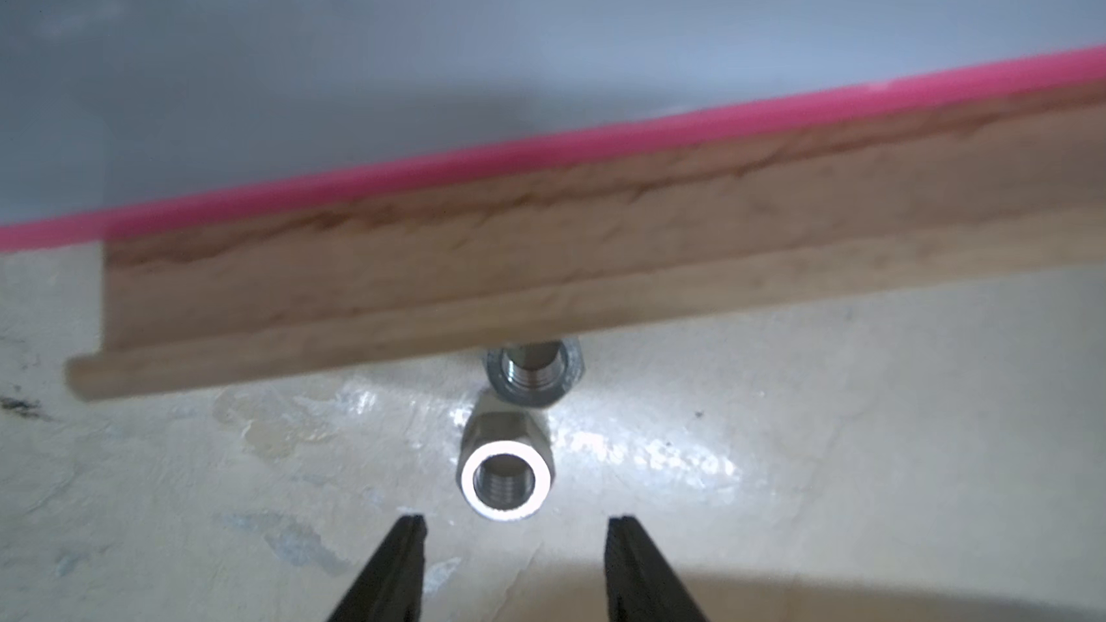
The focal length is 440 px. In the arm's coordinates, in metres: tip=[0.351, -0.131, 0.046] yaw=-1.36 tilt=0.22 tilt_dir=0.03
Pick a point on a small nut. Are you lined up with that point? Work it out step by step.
Small nut: at (534, 373)
Where the gripper would land: (519, 464)
Offset right in the image ~ 0.004 m
Offset up in the image ~ 0.026 m
Image right, in the arm's axes = (cos(yaw), sin(yaw)) = (cos(-1.36), sin(-1.36)) = (0.209, -0.978)
Image up, in the arm's axes = (-sin(yaw), cos(yaw)) = (0.978, 0.209)
Move = offset right * image right + offset up * image up = 0.004 * (0.209, -0.978) + 0.026 * (0.978, 0.209) = (0.026, 0.002) m
New position = tip + move = (0.351, -0.131) + (0.026, 0.002) = (0.377, -0.129) m
Distance to move = sqrt(0.026**2 + 0.002**2) = 0.026 m
Lined up (within 0.02 m)? 0.026 >= 0.02, so no
